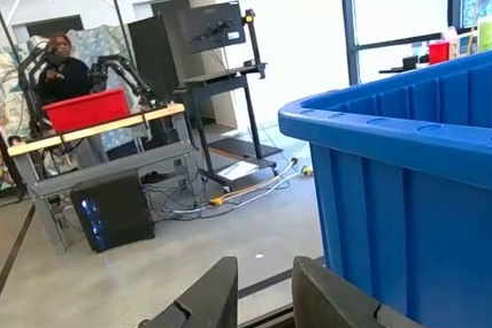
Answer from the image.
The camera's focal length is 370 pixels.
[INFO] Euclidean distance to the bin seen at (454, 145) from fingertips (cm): 8
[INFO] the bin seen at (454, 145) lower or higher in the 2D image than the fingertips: higher
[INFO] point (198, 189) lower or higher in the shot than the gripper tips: higher
